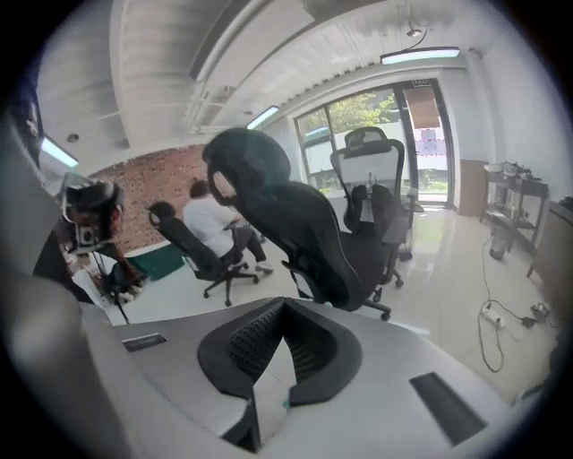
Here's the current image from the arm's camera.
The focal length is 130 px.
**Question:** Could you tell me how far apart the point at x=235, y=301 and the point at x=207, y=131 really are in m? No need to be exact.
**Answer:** 5.2 m.

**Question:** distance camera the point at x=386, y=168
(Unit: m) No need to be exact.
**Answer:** 0.9 m.

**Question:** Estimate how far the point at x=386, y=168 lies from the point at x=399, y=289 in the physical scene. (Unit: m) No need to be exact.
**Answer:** 1.3 m.

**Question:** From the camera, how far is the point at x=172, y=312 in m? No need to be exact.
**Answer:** 1.6 m.

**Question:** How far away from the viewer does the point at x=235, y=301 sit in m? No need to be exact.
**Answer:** 1.7 m.

